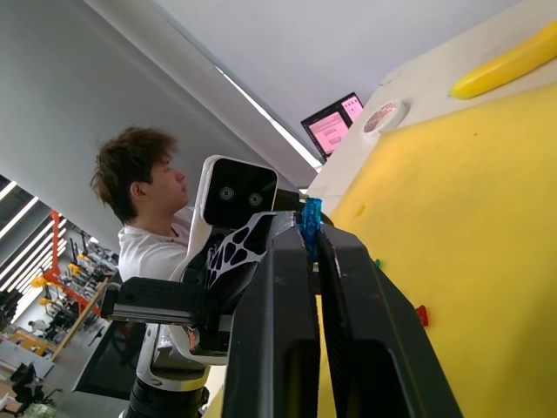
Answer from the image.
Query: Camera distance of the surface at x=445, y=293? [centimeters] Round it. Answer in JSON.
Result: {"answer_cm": 29}
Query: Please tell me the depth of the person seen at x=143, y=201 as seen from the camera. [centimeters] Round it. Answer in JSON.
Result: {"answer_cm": 89}
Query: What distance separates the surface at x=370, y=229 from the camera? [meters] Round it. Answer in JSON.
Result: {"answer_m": 0.47}
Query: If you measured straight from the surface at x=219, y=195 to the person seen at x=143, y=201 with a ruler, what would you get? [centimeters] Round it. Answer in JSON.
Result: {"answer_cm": 75}
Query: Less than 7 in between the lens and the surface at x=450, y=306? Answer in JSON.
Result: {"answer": false}
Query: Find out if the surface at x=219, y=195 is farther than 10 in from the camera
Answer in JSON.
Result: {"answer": false}
